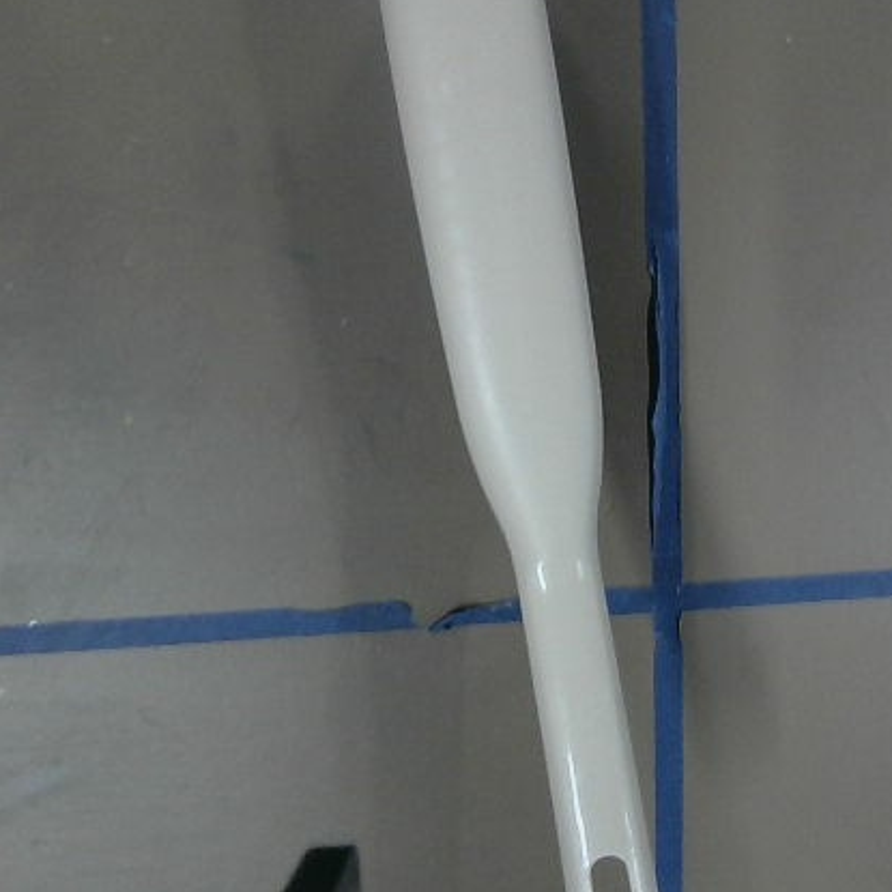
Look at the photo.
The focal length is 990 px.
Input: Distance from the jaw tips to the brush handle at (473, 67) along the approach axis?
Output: About 88 mm along the axis.
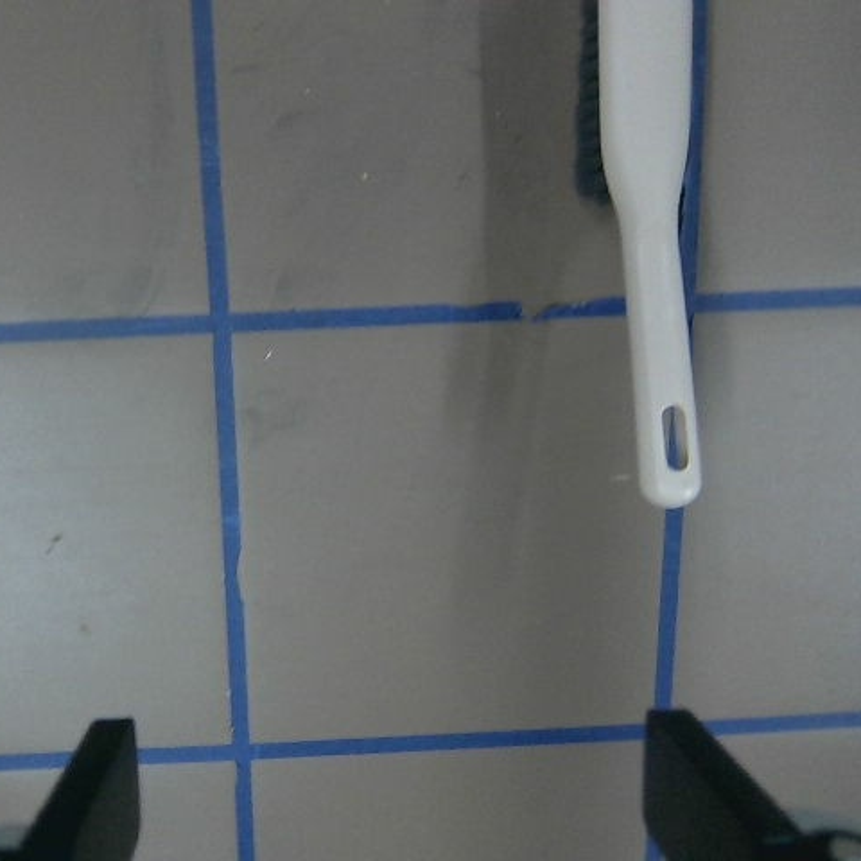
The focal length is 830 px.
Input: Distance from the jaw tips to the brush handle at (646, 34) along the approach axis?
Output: About 210 mm along the axis.
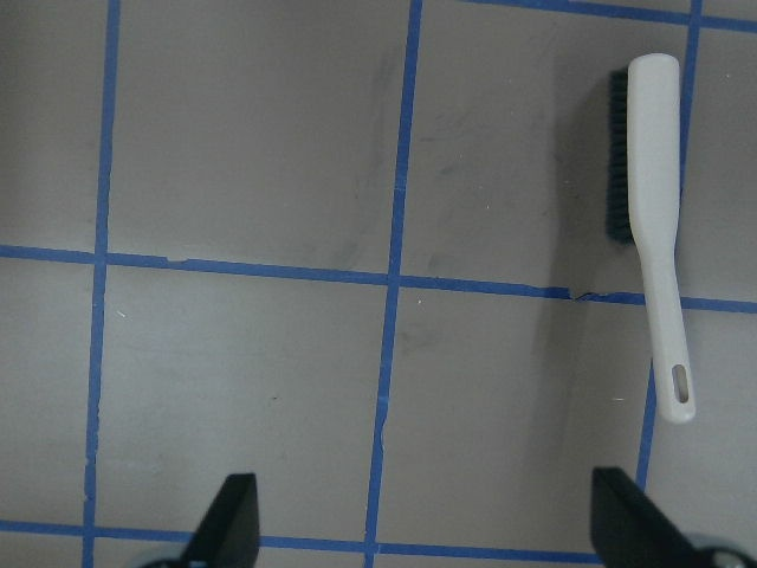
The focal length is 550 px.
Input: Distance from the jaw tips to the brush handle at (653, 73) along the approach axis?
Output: About 267 mm along the axis.
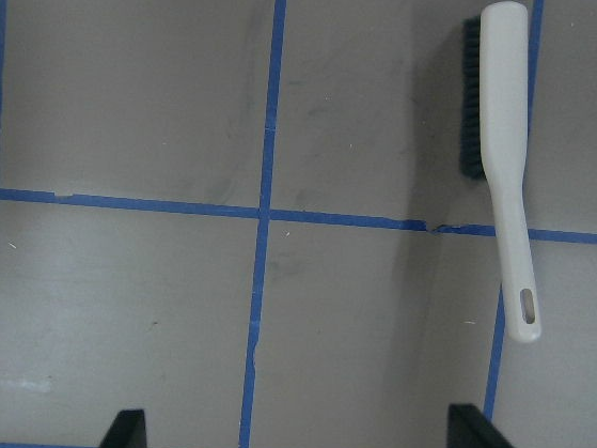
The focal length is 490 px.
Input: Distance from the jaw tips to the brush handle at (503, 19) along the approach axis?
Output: About 259 mm along the axis.
